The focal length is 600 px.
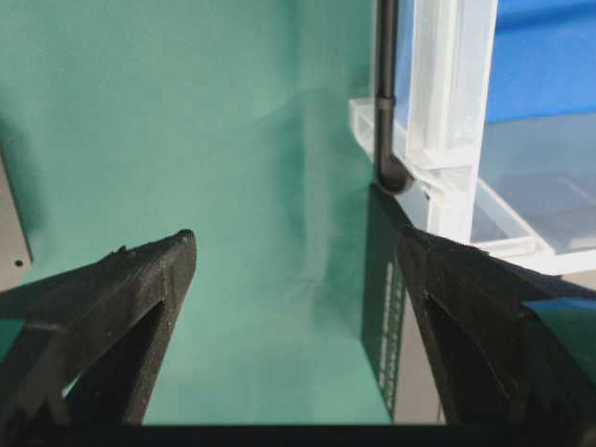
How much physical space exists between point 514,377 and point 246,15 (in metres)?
0.30

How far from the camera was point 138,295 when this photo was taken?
0.407ft

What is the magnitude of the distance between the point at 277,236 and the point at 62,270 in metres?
0.15

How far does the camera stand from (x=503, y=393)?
0.12 metres

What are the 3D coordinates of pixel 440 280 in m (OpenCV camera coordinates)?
(0.030, 0.012, 0.128)

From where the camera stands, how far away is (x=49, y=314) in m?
0.10

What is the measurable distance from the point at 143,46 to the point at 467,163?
204 millimetres

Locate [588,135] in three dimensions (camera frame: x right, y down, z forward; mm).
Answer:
(182, -55, 378)

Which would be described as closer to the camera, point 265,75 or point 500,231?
point 500,231

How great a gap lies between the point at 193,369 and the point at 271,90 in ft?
0.74

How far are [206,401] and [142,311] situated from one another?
0.38 metres

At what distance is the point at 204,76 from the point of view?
1.181ft

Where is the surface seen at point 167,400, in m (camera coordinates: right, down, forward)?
(-0.103, 0.139, 0.476)

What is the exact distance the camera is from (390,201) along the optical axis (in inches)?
15.62

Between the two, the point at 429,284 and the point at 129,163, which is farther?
the point at 129,163

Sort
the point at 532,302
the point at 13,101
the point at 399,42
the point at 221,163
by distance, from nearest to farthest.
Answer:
the point at 532,302
the point at 399,42
the point at 13,101
the point at 221,163

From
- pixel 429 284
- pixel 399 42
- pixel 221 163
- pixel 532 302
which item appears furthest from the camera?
pixel 221 163

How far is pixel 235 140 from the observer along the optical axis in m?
0.38

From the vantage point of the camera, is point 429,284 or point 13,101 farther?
point 13,101

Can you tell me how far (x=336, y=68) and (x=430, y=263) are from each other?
26.0 cm

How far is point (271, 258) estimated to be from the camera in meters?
0.43

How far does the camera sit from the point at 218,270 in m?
0.43

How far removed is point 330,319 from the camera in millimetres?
469
